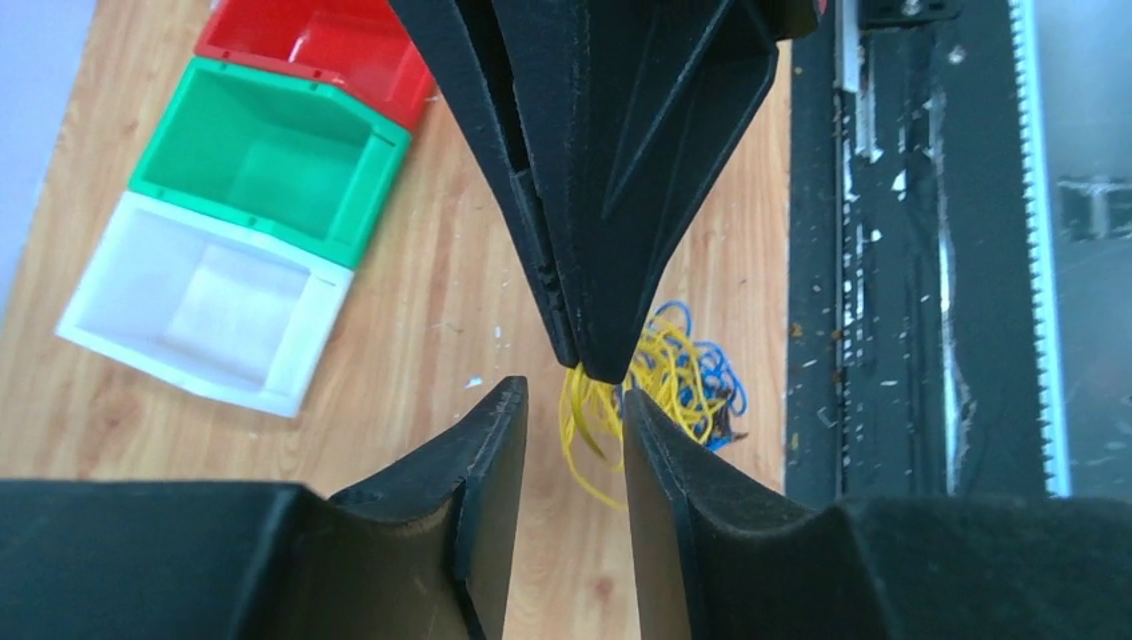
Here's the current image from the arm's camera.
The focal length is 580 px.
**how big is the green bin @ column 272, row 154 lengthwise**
18.7 cm

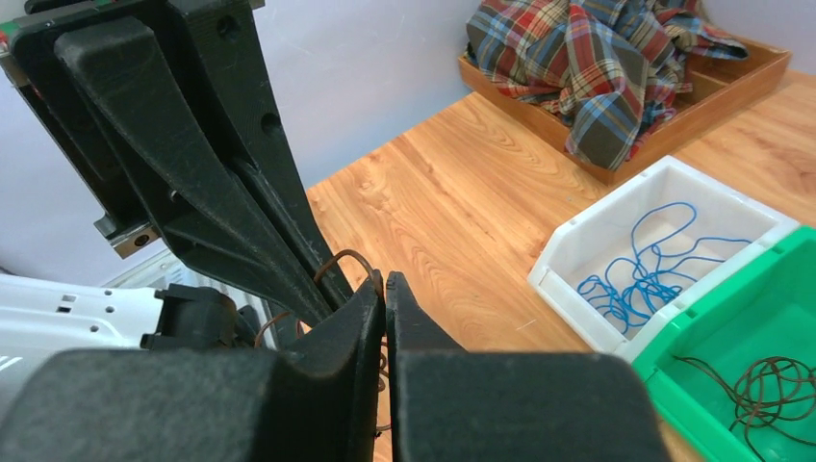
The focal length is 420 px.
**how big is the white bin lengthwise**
18.5 cm

